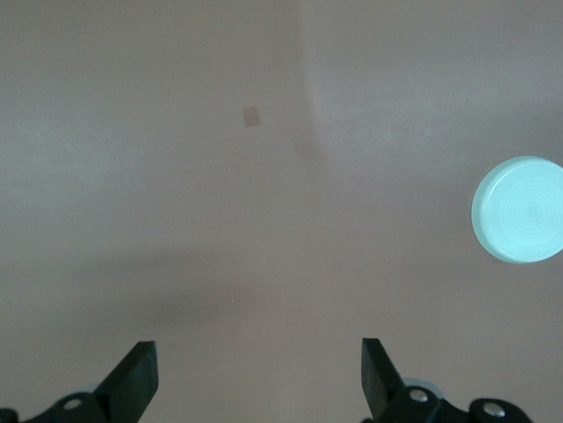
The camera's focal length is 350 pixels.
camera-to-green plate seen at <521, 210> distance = 557 mm
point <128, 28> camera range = 541 mm
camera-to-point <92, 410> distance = 100 mm
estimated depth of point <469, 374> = 604 mm
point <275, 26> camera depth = 544 mm
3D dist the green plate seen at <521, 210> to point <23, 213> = 815 mm
